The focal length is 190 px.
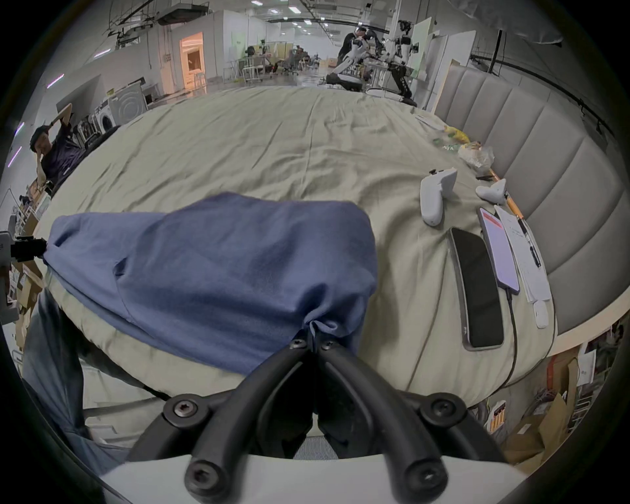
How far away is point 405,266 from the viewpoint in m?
0.18

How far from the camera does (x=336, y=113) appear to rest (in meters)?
0.42

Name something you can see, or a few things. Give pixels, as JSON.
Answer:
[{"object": "padded grey headboard", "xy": [544, 164]}, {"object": "shirt", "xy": [221, 269]}]

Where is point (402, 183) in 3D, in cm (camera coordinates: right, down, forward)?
(13.9, -11.0, 26.3)

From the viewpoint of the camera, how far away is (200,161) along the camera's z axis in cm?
25.7

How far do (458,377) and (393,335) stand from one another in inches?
3.64

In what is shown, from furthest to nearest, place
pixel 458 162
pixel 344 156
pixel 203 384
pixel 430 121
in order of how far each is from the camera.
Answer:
pixel 430 121 → pixel 458 162 → pixel 344 156 → pixel 203 384

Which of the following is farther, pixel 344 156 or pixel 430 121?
pixel 430 121

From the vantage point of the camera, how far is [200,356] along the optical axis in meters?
0.11

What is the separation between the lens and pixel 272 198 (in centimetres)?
21.8

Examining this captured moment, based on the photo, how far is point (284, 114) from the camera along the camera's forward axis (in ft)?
1.29

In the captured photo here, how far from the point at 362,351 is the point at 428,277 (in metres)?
0.11

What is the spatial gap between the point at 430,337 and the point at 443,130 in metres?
0.73

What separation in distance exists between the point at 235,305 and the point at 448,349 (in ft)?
0.65

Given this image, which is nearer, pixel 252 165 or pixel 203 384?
pixel 203 384

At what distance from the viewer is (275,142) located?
0.979ft

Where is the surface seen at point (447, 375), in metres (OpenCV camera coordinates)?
(0.125, 0.117, 0.121)

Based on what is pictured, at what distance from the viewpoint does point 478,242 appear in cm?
20.5
